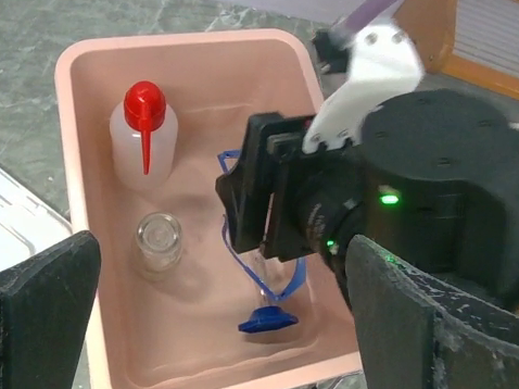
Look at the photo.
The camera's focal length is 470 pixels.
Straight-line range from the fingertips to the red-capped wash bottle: 23.4 cm.
